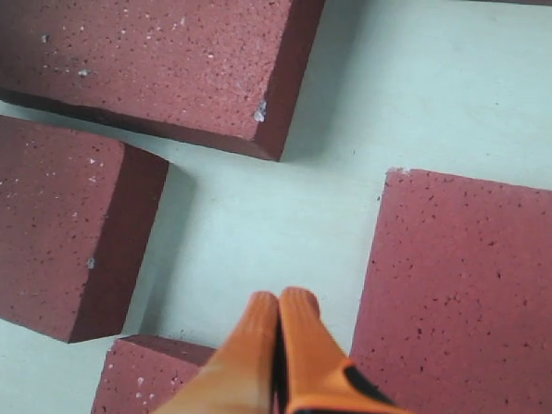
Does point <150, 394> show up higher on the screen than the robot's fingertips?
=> no
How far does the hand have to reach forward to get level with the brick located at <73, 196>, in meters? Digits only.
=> 0.159
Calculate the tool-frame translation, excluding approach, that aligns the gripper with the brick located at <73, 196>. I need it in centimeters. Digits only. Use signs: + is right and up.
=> (-12.3, -2.1)
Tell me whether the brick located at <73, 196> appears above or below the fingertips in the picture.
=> above
